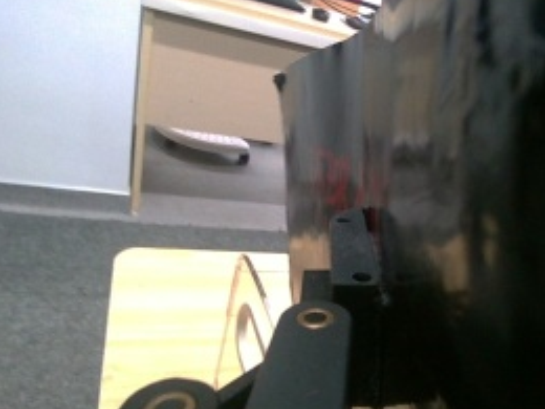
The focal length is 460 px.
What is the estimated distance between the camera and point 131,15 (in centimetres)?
136.0

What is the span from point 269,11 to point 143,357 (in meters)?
1.362

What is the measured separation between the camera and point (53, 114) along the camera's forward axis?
1463 millimetres

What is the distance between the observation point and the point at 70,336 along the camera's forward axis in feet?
3.808

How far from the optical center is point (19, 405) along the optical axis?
984mm

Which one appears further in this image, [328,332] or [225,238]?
[225,238]

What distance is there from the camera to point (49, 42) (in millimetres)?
1360

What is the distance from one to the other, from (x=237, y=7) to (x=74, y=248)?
88.8 cm

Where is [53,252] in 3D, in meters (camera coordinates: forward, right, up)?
(1.415, -0.635, -0.144)

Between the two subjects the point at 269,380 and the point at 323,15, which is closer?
the point at 269,380

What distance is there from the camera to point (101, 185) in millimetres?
1609

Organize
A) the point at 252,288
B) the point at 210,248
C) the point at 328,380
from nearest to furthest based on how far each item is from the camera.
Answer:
the point at 328,380
the point at 252,288
the point at 210,248

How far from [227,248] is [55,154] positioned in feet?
2.014

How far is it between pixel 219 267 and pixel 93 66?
3.669ft

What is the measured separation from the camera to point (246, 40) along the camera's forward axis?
1444 mm

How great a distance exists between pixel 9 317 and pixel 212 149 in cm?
106.8

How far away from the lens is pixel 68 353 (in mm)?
1116

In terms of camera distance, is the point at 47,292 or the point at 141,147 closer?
the point at 47,292

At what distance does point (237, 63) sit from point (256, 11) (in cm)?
17.6

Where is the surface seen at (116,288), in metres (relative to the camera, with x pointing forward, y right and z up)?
(0.447, -0.145, -0.080)

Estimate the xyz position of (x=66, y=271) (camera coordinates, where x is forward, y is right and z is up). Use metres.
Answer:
(1.360, -0.578, -0.192)

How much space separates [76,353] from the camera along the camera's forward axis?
1119 mm

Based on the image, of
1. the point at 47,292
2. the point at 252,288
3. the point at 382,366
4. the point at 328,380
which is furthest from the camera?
the point at 47,292
